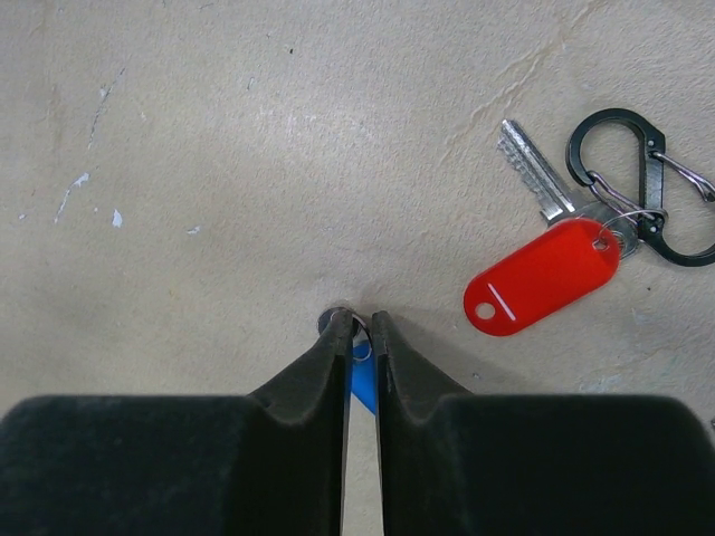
the red-headed key at [574, 257] max extent = 4.9 centimetres
estimated width of the red-headed key at [574, 257] = 2.1 centimetres
line length the silver key at [560, 201] to the black carabiner at [651, 140] = 2.7 centimetres
